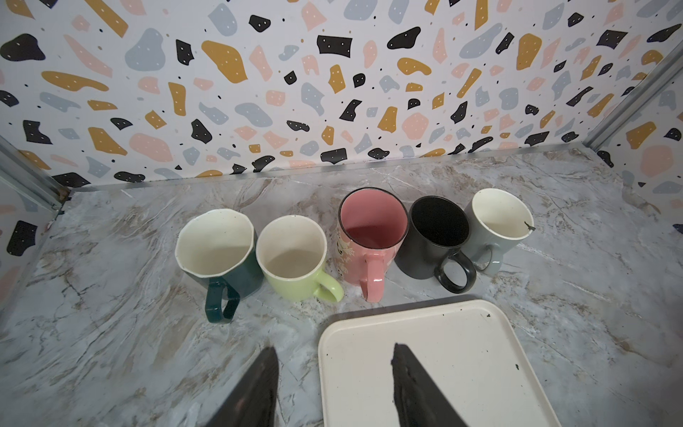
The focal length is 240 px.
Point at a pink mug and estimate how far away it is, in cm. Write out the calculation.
Position in the image: (373, 215)
Opposite edges: (348, 282), (384, 190)
Span in the image = √((384 − 348)² + (282 − 190)²) = 99 px
Actual span ≈ 13.3 cm
Depth = focal length × actual span / span in the image = 240 × 13.3 / 99 = 32.2 cm
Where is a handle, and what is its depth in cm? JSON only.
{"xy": [217, 316], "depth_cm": 24.8}
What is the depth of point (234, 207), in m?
0.433
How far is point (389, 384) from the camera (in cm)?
29.9
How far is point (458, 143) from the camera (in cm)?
55.4
